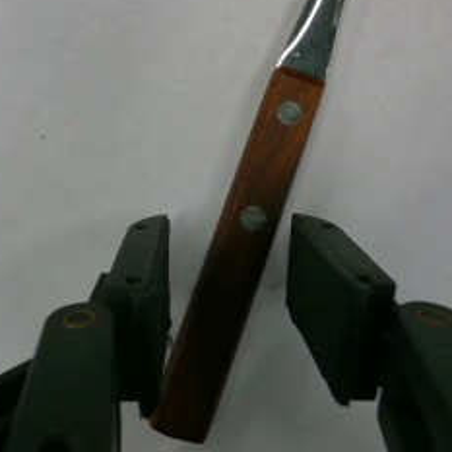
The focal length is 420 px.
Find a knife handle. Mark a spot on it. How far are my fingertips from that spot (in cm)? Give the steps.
Where the fingertips would meet: pixel (231, 247), depth ≈ 11.4 cm
Knife handle: pixel (200, 361), depth ≈ 10.8 cm
Ahead = object depth - fingertip depth = 10.8 - 11.4 = -0.6 cm
Right of the fingertips ≈ -0.8 cm
Down from the fingertips ≈ 2.9 cm
Straight-line distance = sqrt(ahead^2 + right^2 + down^2) = sqrt((-0.6)^2 + (-0.8)^2 + 2.9^2) = 3.1 cm
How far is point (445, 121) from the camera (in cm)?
10.9
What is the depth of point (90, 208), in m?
0.114
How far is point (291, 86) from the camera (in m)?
0.102
